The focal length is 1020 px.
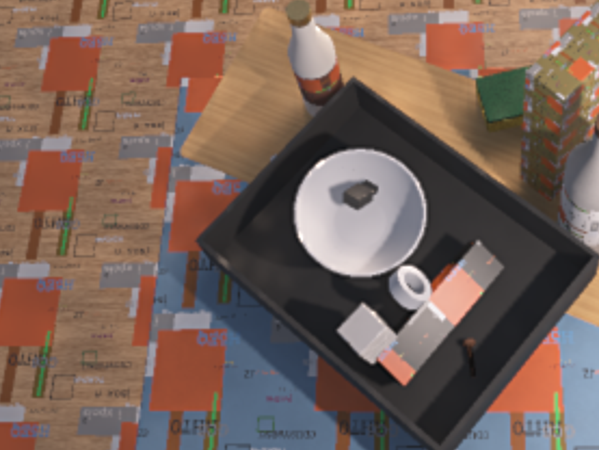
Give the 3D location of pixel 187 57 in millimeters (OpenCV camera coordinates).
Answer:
(-275, -409, 2493)

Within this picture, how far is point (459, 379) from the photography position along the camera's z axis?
125.1 centimetres

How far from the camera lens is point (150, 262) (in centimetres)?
230.8

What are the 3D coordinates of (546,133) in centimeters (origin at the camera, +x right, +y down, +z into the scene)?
(28.4, -10.5, 115.9)

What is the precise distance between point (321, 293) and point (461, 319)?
18.2 centimetres

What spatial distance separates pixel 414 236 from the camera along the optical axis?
1.27 m

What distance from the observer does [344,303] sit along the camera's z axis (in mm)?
1311

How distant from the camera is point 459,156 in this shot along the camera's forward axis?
1279mm

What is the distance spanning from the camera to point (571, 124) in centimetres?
114.5

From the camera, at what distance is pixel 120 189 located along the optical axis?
7.837ft

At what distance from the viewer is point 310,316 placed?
51.68 inches

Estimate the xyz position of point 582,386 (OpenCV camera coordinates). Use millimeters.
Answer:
(339, 193, 1225)

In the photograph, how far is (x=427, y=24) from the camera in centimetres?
241.3

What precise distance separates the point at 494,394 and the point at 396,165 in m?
0.30
